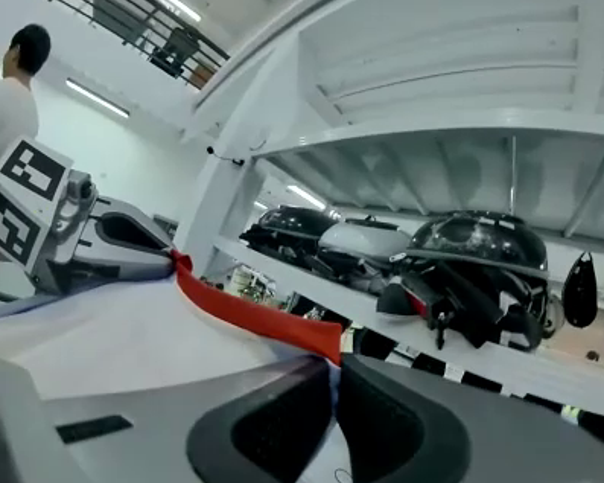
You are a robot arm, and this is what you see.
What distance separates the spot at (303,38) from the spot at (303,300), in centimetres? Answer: ~153.7 centimetres.
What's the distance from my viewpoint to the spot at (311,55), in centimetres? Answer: ~114.1 centimetres.
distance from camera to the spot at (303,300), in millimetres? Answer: ~1315 millimetres.
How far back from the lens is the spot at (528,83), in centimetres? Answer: ~79.5 centimetres.
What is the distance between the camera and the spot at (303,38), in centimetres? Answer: ~108.8 centimetres.
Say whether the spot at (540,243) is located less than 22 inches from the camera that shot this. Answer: Yes.
